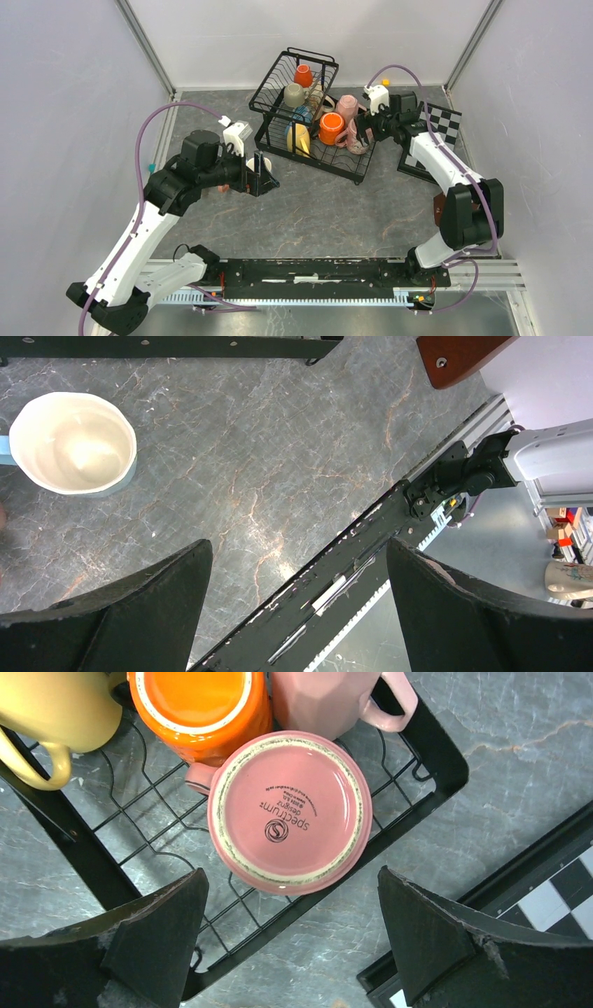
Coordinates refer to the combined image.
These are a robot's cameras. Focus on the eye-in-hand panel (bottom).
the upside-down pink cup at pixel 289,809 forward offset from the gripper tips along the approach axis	3 cm
